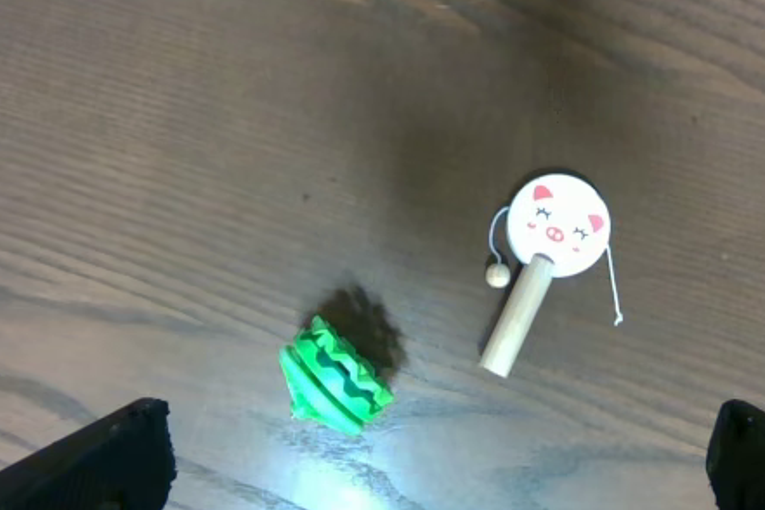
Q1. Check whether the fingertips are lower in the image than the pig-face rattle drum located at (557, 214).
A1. Yes

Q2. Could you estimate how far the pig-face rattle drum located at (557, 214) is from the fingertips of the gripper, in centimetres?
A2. Approx. 19.5 cm

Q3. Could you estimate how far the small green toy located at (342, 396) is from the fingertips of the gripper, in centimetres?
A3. Approx. 14.2 cm

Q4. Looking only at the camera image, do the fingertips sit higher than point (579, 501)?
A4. Yes

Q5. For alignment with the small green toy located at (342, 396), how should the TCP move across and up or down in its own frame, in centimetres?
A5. 3.6 cm left and 8.8 cm down

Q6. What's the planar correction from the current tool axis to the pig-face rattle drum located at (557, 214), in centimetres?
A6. 6.1 cm right and 4.1 cm down

